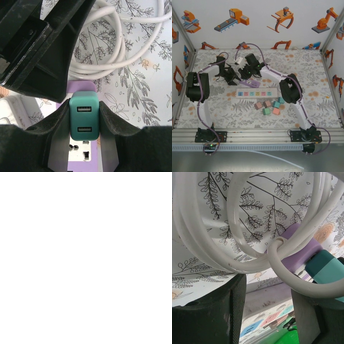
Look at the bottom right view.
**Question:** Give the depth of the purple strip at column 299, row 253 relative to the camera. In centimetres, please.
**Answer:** 12.8 centimetres.

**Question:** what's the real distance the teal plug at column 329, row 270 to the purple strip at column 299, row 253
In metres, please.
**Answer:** 0.029 metres.

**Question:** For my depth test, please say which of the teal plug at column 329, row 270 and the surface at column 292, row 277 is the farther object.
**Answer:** The teal plug at column 329, row 270.

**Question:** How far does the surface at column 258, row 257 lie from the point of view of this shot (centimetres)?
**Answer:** 12.4 centimetres.

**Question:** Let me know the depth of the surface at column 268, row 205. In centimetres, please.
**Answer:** 10.7 centimetres.

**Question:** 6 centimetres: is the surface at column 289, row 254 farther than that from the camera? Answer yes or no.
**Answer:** Yes.

